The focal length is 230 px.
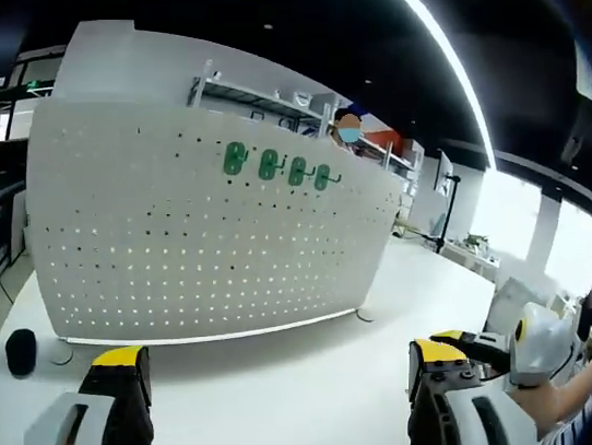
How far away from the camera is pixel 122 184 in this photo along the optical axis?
22.0 centimetres

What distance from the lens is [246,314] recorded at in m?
0.386

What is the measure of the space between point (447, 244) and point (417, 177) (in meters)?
2.043

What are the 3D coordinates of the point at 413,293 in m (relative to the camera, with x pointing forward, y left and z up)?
(0.792, -0.465, -0.267)

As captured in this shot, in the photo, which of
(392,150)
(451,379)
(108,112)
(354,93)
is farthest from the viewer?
(392,150)

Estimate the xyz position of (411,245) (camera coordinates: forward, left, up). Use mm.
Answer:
(1744, -958, -174)

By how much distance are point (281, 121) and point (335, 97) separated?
83.5 centimetres

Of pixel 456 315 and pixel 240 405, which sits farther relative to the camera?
pixel 456 315

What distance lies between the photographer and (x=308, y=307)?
0.472m

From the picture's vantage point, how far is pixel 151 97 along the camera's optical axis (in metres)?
1.919

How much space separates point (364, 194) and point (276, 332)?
0.334 metres

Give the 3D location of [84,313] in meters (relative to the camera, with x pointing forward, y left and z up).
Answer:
(0.217, 0.316, -0.131)

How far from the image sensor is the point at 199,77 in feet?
7.060

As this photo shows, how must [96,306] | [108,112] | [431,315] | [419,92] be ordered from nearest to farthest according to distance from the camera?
[108,112] → [96,306] → [431,315] → [419,92]

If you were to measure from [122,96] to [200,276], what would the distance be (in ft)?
8.650

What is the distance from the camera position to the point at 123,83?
1.645 metres

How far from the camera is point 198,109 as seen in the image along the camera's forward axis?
245mm

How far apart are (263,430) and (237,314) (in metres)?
0.208

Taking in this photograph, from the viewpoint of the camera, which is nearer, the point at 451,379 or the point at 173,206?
the point at 451,379

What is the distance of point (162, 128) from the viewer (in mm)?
228

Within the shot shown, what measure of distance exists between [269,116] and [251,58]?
864 millimetres

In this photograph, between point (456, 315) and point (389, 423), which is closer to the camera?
point (389, 423)

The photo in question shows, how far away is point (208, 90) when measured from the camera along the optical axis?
2040 mm
